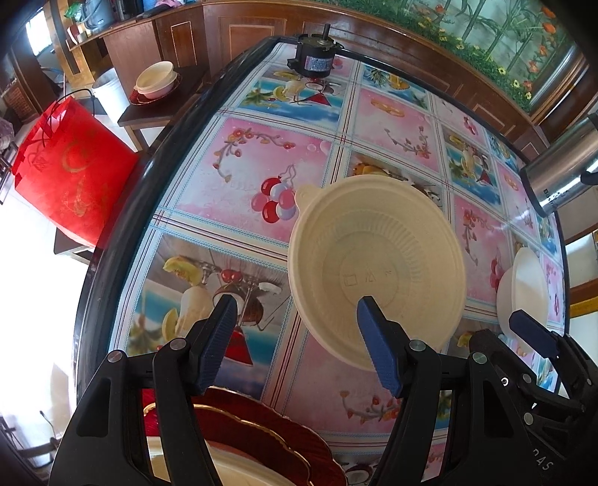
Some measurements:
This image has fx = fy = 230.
Please tell me whether pixel 422,151 or the red plate at 262,441 is farther from the camera.
[1] the red plate at 262,441 [2] pixel 422,151
Answer: [2] pixel 422,151
Based on this photo, what's the distance between the cream bowl at 378,269 and the red plate at 262,441?
[1] 9.9 cm [2] 16.7 cm [3] 5.9 cm [4] 3.5 cm
Answer: [2] 16.7 cm
How far are pixel 229,351 and pixel 422,151 from each other?
[1] 31.3 cm [2] 59.1 cm
Answer: [1] 31.3 cm
How far away from the viewer does the cream bowl at 378,269 sit?
[1] 19.1 cm [2] 42.1 cm [3] 28.4 cm
Answer: [1] 19.1 cm
